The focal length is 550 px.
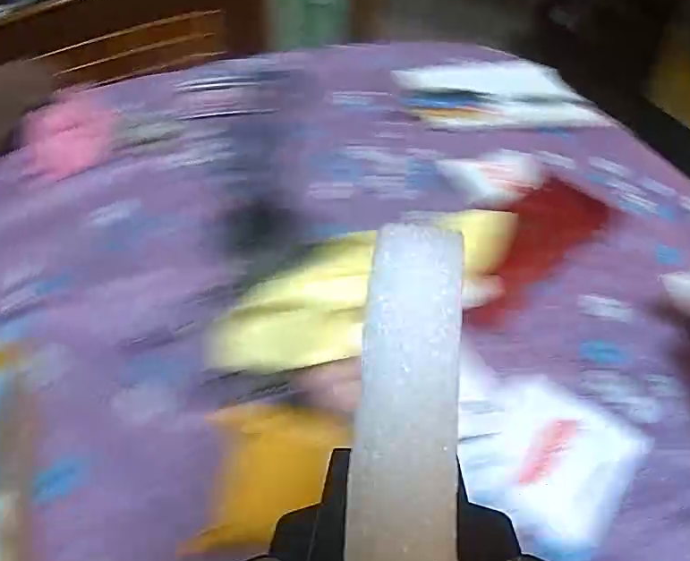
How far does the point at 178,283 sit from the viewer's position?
36.8cm

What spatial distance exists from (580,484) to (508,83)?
520 mm

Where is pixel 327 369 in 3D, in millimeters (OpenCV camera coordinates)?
(-9, 44, 277)

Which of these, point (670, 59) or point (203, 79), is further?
point (670, 59)

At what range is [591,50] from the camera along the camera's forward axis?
263.3 cm

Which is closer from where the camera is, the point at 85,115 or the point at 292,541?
the point at 292,541

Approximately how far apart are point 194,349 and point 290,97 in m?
0.39

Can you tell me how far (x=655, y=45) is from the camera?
2.30 metres

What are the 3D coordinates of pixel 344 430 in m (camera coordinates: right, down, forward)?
(-0.001, 0.074, 0.266)

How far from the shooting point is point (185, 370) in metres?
0.31

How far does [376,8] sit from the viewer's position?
1284 mm

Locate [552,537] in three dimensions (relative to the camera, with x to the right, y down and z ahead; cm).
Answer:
(9.8, 12.2, 23.1)

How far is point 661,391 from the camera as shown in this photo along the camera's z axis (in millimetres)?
295

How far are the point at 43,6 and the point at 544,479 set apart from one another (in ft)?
4.04

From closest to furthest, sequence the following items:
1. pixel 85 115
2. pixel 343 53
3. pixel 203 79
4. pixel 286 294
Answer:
pixel 286 294, pixel 85 115, pixel 203 79, pixel 343 53

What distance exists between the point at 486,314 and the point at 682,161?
2.05 metres

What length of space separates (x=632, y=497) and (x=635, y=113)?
2352mm

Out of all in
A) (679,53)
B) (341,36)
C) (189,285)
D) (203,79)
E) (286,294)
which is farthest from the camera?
(679,53)

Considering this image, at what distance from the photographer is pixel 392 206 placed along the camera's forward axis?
0.45m

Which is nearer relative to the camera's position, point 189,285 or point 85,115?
point 189,285

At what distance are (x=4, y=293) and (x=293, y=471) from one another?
0.959 ft

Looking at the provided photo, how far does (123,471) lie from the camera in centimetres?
26.5

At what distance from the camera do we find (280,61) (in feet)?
2.28
